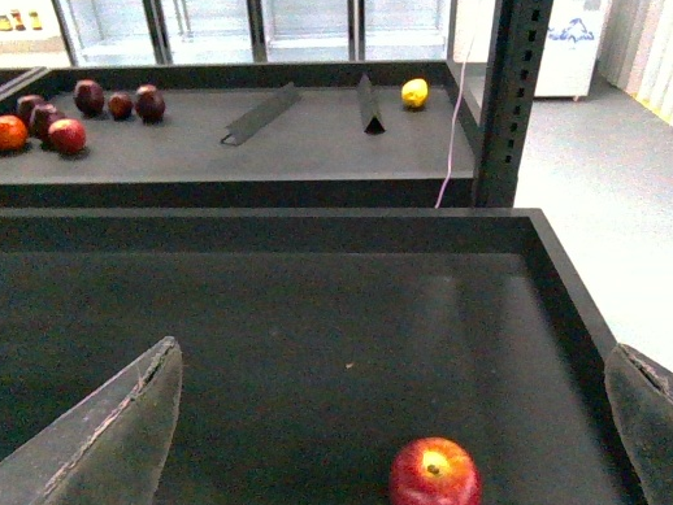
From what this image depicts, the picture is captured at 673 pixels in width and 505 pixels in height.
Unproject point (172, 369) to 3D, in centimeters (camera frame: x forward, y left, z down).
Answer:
(9.5, 3.0, 2.1)

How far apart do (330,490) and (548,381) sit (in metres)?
0.29

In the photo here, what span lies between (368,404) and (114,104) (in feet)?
3.72

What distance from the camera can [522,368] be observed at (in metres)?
0.62

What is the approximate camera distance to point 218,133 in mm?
1265

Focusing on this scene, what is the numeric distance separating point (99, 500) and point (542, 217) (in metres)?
0.80

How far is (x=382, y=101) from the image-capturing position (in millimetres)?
1403

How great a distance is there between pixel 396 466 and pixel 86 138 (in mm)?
1131

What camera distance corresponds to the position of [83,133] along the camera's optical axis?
1.20m

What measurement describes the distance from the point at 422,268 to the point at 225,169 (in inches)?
20.14

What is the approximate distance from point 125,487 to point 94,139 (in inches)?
52.58

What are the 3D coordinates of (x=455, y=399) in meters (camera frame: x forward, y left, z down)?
(0.589, -0.136, 0.168)

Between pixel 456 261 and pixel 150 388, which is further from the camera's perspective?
pixel 456 261

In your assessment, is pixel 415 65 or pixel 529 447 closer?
pixel 529 447

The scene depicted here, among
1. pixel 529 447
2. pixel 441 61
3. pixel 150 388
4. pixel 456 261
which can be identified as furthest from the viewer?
pixel 441 61

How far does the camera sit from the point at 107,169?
1.11 metres

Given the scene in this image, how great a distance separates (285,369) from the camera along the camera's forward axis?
635 mm

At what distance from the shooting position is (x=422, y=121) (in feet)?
4.19

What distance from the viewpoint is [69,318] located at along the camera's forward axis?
0.72m

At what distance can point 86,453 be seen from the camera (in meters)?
0.07

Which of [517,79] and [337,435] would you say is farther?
[517,79]

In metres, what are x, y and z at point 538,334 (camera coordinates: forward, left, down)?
(0.670, -0.265, 0.107)

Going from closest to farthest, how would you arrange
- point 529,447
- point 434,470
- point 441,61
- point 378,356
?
point 434,470
point 529,447
point 378,356
point 441,61
